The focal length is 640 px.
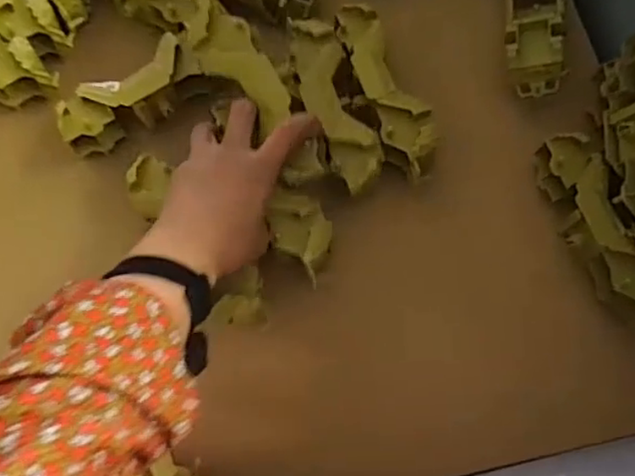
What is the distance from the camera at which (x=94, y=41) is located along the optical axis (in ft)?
2.076

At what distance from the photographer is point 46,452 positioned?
0.904 feet

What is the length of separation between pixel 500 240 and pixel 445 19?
23.7 centimetres

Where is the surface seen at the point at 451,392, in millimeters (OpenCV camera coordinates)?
(132, 153, 626)

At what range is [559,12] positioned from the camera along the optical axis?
0.585 meters

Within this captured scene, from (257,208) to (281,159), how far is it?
0.162 feet

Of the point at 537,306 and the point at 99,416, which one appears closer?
the point at 99,416

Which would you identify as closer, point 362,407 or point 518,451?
point 518,451

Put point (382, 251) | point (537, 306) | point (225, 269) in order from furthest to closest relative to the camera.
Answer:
point (382, 251), point (537, 306), point (225, 269)

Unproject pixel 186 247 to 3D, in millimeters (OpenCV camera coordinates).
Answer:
(-87, 7, 431)

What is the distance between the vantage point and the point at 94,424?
0.308 meters

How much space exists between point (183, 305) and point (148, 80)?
0.807 feet

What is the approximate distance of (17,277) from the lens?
0.839 meters

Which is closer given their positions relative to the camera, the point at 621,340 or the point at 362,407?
the point at 621,340

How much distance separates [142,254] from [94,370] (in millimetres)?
117

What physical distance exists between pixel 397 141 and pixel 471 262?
15.8cm

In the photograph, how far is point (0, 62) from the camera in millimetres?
582

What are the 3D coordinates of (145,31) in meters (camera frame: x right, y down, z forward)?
(-0.170, -0.204, 0.650)

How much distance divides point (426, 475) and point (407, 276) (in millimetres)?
197

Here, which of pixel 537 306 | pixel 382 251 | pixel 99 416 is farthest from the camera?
pixel 382 251

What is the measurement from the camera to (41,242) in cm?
82.6

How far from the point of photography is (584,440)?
554 millimetres

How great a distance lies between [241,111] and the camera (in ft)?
1.692
